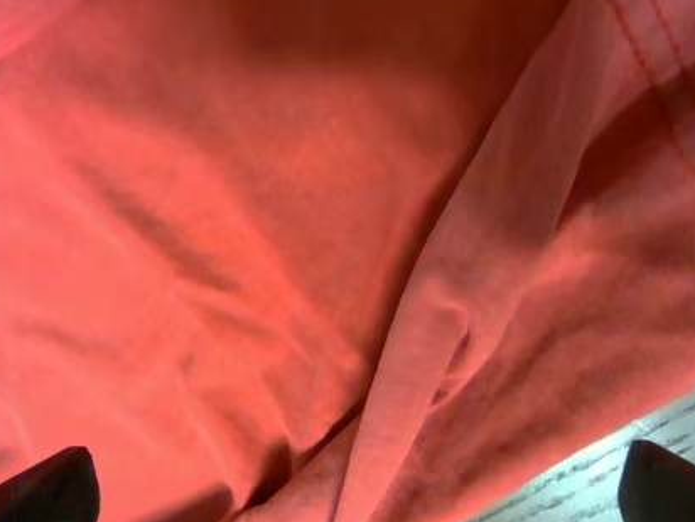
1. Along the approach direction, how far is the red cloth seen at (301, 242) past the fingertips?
~82 millimetres.
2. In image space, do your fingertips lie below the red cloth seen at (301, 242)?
Yes.
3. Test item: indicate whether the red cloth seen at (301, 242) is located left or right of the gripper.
Left.
